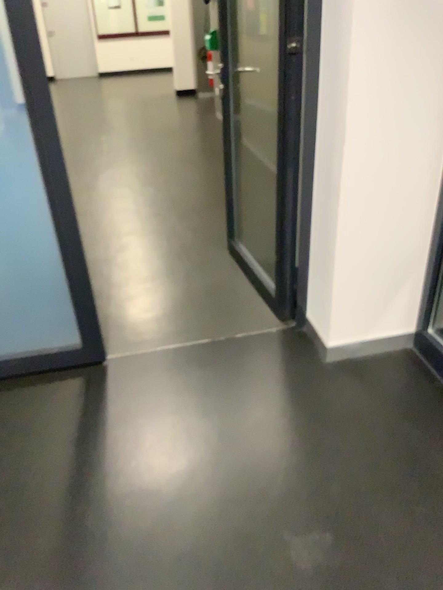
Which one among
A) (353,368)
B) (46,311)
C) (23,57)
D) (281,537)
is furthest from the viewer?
(46,311)

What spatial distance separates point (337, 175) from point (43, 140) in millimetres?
1044

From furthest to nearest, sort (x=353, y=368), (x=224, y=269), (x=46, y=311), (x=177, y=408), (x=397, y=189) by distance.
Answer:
(x=224, y=269) → (x=46, y=311) → (x=353, y=368) → (x=177, y=408) → (x=397, y=189)

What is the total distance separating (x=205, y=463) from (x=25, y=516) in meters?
0.59

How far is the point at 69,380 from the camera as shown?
84.0 inches

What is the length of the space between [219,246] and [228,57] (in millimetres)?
1133

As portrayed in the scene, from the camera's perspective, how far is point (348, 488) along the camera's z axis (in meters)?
1.59

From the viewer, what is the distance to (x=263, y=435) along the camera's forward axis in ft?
5.92

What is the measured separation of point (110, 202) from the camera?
4.09 metres

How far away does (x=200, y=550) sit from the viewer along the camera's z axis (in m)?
1.43

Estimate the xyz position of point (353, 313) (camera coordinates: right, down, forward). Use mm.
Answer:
(552, 104, 2074)

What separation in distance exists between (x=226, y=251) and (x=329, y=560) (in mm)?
2064

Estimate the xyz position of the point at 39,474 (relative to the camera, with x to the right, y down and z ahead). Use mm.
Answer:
(-617, 635, 1696)

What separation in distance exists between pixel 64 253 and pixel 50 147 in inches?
16.2

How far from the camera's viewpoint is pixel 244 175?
427cm

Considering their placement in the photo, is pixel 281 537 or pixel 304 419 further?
pixel 304 419

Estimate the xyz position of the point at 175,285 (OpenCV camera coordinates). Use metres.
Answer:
(-0.25, -0.02, 2.81)

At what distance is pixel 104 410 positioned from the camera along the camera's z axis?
1.96 metres

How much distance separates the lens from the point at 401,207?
1.88 m

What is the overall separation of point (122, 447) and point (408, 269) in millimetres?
1317

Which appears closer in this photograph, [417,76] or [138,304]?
[417,76]

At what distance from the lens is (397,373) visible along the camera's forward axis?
2061mm
